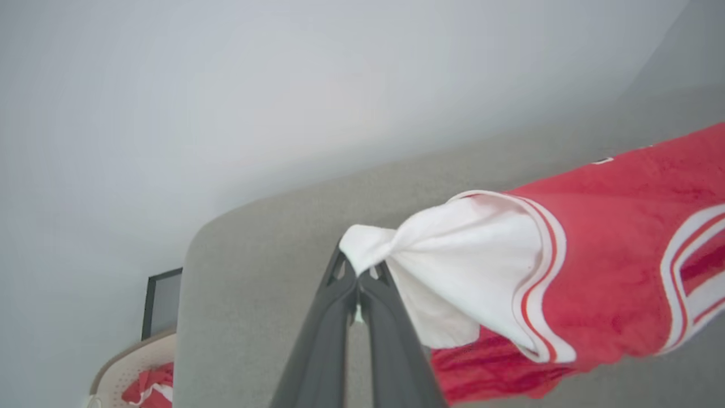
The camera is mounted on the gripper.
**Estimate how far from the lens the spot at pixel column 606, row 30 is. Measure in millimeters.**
427 mm, roughly.

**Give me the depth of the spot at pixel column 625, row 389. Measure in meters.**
About 0.276 m from the camera.

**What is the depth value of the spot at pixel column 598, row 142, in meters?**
Its depth is about 0.457 m.

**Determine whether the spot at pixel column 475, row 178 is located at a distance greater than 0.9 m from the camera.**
No

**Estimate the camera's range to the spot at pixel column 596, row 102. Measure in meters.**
That's 0.562 m.

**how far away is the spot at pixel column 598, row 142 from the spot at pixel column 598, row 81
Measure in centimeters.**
Just about 15.2 cm.

